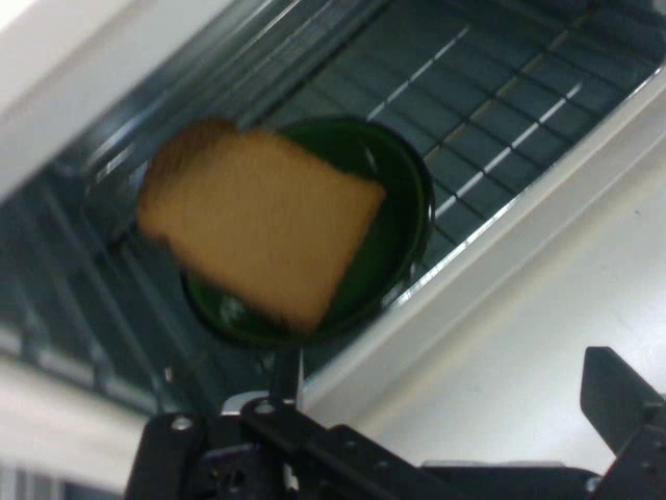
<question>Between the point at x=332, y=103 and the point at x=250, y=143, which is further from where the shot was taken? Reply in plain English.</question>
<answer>Ranking the point at x=250, y=143 and the point at x=332, y=103 by depth, the farther comes out as the point at x=332, y=103.</answer>
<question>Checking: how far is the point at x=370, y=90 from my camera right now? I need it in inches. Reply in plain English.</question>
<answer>Relative to the camera, the point at x=370, y=90 sits at a depth of 20.5 inches.</answer>
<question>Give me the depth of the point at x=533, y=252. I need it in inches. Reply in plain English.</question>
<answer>The camera's distance to the point at x=533, y=252 comes out to 15.9 inches.</answer>
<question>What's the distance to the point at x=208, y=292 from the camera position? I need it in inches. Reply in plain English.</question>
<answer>The z-distance from the camera to the point at x=208, y=292 is 14.4 inches.</answer>
